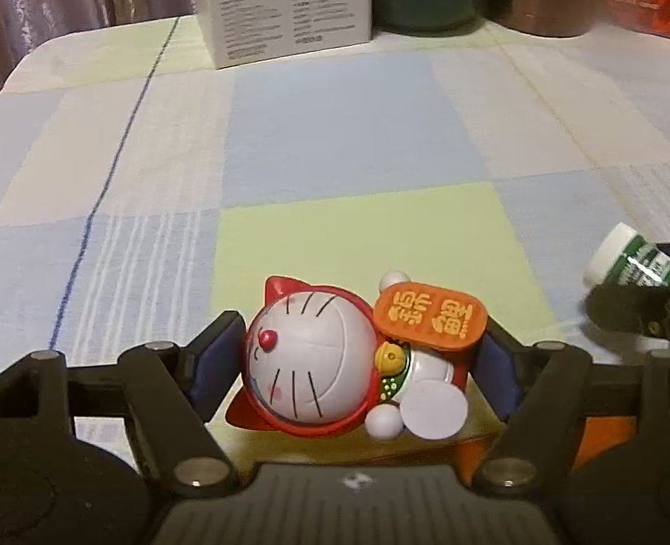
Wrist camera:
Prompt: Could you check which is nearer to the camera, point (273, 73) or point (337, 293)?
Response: Point (337, 293)

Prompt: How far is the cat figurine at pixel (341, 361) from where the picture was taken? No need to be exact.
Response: 5 inches

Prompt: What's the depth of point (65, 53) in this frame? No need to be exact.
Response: 17 inches

